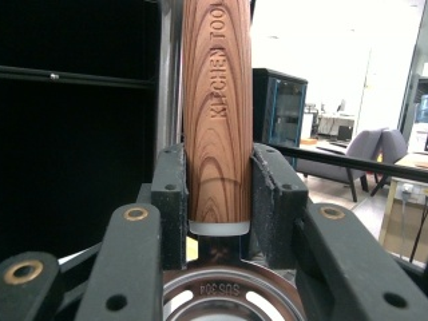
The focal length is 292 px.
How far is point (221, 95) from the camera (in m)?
0.10
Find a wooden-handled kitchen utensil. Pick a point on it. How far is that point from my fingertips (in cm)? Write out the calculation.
Where the fingertips would meet: at (223, 177), depth ≈ 11.2 cm
Wooden-handled kitchen utensil: at (217, 114), depth ≈ 9.8 cm
Forward = object depth - fingertip depth = 9.8 - 11.2 = -1.4 cm
Right of the fingertips ≈ -0.3 cm
Down from the fingertips ≈ -2.2 cm
Straight-line distance = sqrt(forward^2 + right^2 + down^2) = sqrt((-1.4)^2 + (-0.3)^2 + (-2.2)^2) = 2.6 cm
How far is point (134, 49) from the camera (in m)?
1.28
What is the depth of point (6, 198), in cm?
102.6
